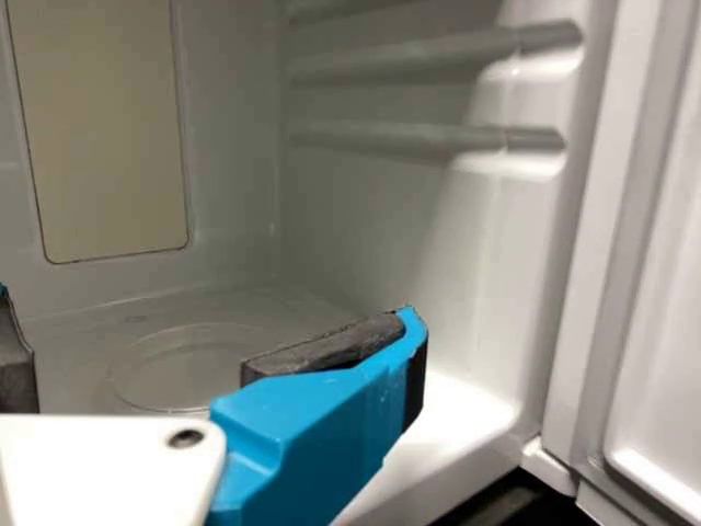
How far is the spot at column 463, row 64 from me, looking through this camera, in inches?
10.6 in.
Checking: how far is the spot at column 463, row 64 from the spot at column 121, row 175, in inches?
11.0 in.
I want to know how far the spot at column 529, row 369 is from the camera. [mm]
263 mm.
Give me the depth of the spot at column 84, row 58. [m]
0.359 m.
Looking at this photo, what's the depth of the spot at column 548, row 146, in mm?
236 mm.
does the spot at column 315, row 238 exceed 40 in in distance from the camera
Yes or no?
No.
